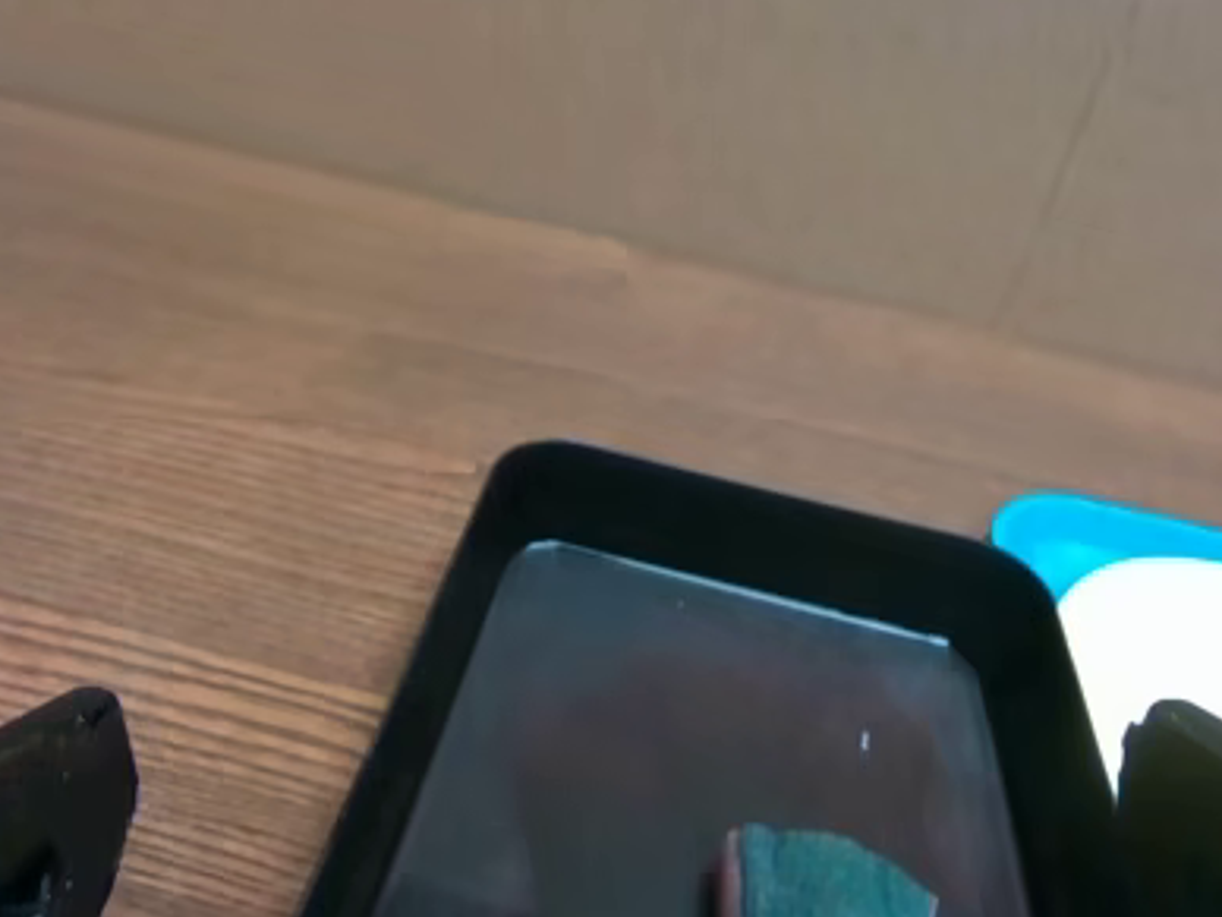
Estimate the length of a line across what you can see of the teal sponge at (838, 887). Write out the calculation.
Real size ≈ 4.9 cm
Endpoints: (719, 887), (921, 887)
Size in the image = 921 - 719 = 202 px
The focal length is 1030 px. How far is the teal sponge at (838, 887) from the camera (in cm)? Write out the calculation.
Depth = focal length * real size / size in the image = 1030 * 4.9 / 202 = 25.0 cm
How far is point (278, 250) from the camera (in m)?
0.530
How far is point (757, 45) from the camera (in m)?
0.563
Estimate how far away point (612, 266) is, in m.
0.592
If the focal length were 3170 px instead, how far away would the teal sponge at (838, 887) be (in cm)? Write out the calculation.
Depth = focal length * real size / size in the image = 3170 * 4.9 / 202 = 76.9 cm
